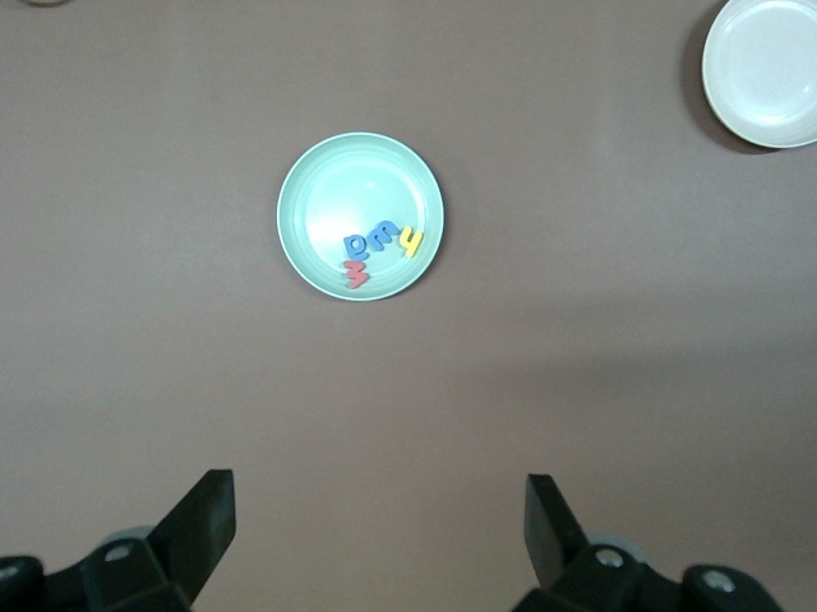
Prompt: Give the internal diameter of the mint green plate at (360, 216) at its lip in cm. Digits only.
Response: 19

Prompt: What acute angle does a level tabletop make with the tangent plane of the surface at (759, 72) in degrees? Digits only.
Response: 0

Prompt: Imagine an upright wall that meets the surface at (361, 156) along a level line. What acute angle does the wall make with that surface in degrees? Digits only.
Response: 65

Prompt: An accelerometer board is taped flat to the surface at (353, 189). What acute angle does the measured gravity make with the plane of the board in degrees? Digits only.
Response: 89

